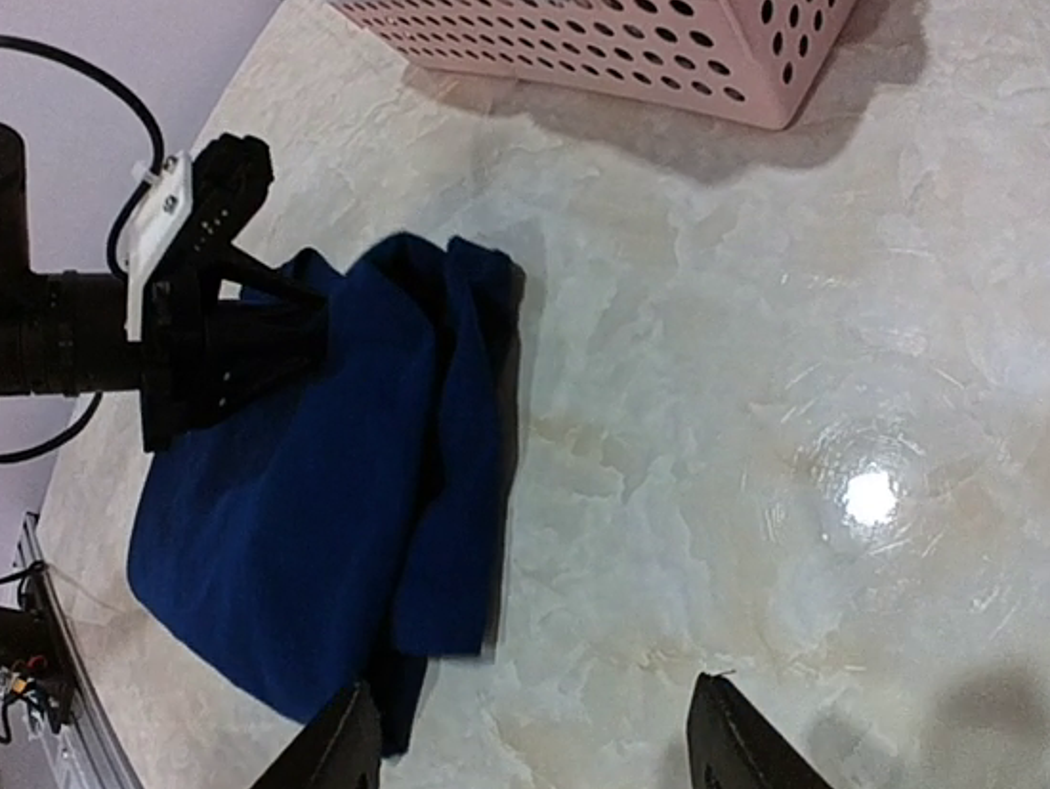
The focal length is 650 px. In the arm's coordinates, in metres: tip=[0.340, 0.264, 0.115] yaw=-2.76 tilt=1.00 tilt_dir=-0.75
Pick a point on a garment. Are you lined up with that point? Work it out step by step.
Garment: pixel (333, 497)
Spot straight below the gripper: (732, 678)
Gap right in the image ≈ -0.134 m
Gap up in the image ≈ 0.071 m
Image right, in the arm's axes = (cos(yaw), sin(yaw)) = (cos(-2.76), sin(-2.76)) = (-0.928, -0.372)
Image up, in the arm's axes = (-sin(yaw), cos(yaw)) = (0.372, -0.928)
Move = gap right * image right + gap up * image up = -0.134 * (-0.928, -0.372) + 0.071 * (0.372, -0.928) = (0.151, -0.016) m
Goal = tip + move = (0.340, 0.264) + (0.151, -0.016) = (0.491, 0.248) m
Length of the move = sqrt(0.151^2 + (-0.016)^2) = 0.152 m
Lined up (within 0.02 m)? 0.152 >= 0.02, so no
